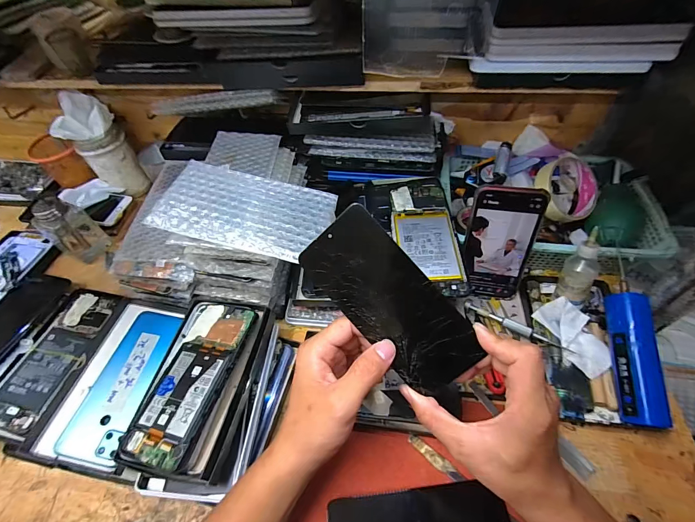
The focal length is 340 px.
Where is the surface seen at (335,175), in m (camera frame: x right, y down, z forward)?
(-0.017, -0.123, 0.486)

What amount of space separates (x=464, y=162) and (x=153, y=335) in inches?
19.69

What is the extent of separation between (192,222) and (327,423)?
22.5cm

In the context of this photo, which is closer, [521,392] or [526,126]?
[521,392]

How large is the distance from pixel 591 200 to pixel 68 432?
673mm

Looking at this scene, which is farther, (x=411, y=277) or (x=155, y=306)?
(x=155, y=306)

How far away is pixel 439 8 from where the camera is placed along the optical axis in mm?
401

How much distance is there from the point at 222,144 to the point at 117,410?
32.2cm

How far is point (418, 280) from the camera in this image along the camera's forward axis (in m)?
0.27

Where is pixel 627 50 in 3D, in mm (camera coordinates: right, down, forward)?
(279, -210, 337)

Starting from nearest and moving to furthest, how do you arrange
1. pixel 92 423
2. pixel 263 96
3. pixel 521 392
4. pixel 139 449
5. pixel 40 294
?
pixel 521 392
pixel 139 449
pixel 92 423
pixel 263 96
pixel 40 294

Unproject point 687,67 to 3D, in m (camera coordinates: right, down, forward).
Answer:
(0.381, -0.216, 0.378)

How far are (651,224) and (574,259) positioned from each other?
0.441 ft

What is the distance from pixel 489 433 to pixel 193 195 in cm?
34.2

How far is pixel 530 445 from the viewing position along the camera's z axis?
9.30 inches

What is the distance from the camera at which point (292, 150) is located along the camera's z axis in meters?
0.45

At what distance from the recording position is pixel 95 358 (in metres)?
0.39

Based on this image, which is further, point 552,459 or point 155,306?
point 155,306

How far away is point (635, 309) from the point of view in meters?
0.36

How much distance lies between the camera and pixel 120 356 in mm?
392

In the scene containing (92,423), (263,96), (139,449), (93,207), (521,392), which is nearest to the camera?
(521,392)

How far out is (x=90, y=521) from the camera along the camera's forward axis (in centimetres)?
32.1

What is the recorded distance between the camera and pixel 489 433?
0.26 metres
